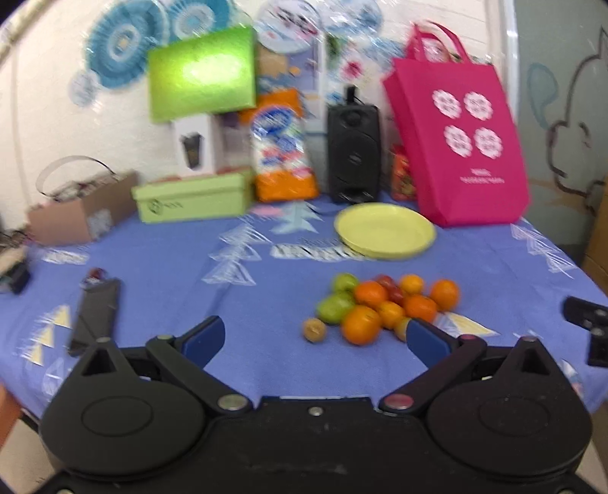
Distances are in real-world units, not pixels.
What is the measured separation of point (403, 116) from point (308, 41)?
1.028ft

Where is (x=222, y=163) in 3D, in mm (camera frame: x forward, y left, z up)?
(696, 240, 227)

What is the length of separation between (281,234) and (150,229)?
32.4cm

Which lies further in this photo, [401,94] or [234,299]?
[401,94]

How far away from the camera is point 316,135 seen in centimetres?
70.5

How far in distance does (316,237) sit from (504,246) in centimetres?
40.3

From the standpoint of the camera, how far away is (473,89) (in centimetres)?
55.2

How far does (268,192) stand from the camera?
66.5cm

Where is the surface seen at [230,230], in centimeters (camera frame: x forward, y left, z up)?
(58.1, 17.5, 4.2)

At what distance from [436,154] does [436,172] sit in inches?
1.72

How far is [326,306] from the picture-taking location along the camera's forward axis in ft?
1.130

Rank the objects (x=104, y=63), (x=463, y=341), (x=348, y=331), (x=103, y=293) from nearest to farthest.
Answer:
(x=463, y=341), (x=348, y=331), (x=103, y=293), (x=104, y=63)

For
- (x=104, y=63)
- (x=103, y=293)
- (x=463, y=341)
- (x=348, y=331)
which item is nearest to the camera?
(x=463, y=341)

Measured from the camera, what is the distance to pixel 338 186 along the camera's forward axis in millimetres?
639

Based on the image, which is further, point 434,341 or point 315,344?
point 315,344

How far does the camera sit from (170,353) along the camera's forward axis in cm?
7.8

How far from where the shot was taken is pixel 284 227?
58.9 cm

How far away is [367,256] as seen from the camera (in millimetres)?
491

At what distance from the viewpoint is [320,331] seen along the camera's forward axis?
319 millimetres

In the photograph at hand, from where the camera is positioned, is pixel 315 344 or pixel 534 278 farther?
pixel 534 278

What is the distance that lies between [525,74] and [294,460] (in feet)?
3.380

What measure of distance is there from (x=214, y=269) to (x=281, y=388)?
0.840 ft

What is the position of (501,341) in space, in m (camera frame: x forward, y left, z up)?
(0.288, -0.236, -0.114)
